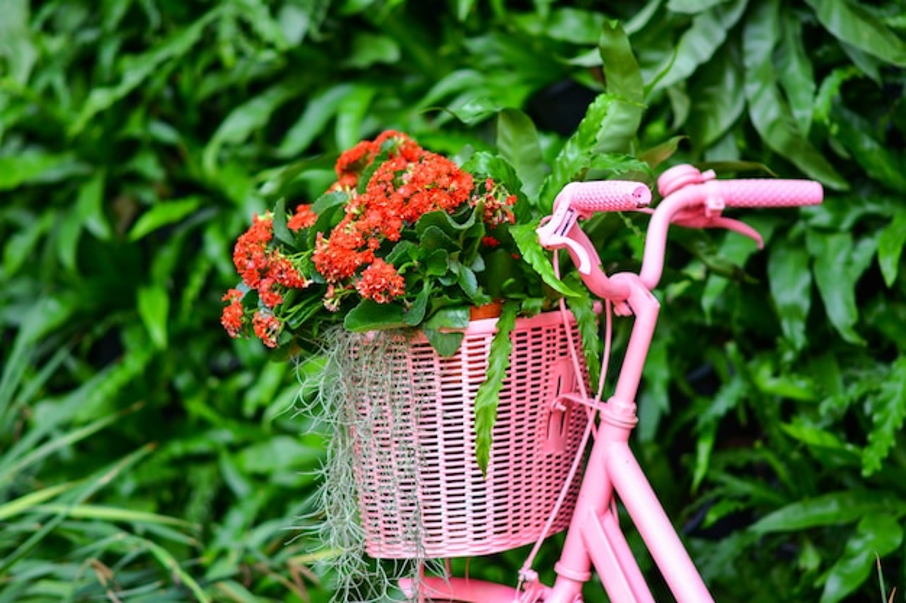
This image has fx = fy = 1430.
From the viewpoint of this photo, the pink bicycle basket at (440, 446) is 5.3 ft away.
From the viewpoint of this photo, the pink handlebar grip at (769, 193) is 5.4 ft away.
The z-distance from the camera to the pink handlebar at (675, 208) is 5.4 ft.
